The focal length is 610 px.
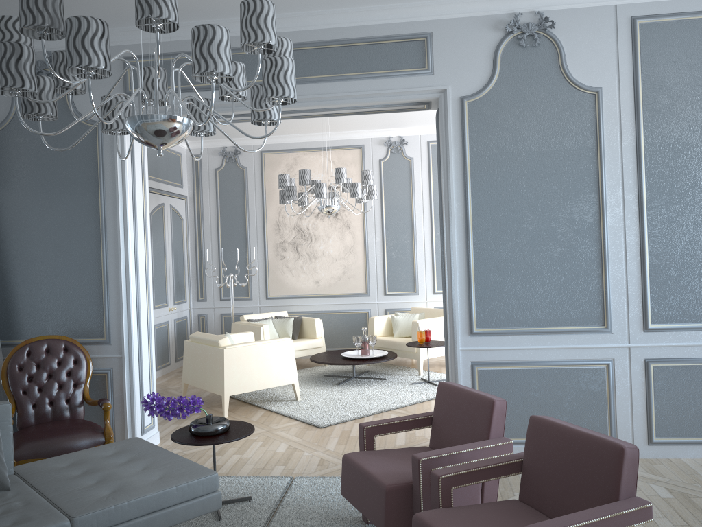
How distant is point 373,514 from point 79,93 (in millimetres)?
2025

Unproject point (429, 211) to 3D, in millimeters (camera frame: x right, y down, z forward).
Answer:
(943, -495, 7306)

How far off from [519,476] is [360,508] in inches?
47.8

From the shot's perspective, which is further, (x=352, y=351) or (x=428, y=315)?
(x=428, y=315)

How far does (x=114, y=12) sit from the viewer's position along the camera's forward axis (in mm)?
3596

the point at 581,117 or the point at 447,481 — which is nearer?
the point at 447,481

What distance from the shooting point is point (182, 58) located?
386 centimetres

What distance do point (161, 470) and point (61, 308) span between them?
183 cm

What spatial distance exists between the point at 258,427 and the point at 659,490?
2.67m

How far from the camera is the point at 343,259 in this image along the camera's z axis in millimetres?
7425

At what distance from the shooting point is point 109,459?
9.11ft

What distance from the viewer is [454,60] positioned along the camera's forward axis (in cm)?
367

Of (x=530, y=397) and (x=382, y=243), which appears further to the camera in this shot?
(x=382, y=243)

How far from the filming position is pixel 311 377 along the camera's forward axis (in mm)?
6232

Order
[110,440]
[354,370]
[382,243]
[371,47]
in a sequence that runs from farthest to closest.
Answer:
[382,243] → [354,370] → [371,47] → [110,440]

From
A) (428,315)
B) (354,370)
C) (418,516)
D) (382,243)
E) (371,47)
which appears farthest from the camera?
(382,243)

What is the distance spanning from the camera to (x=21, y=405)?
3.57 m

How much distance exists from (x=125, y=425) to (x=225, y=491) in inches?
40.1

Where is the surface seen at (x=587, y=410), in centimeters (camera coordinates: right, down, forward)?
(140, 93, 359)

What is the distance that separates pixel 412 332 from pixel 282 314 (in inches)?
67.4

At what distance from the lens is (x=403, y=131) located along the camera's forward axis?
24.0ft

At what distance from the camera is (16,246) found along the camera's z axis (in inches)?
157

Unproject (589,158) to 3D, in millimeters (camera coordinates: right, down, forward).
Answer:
(1409, -558, 3586)
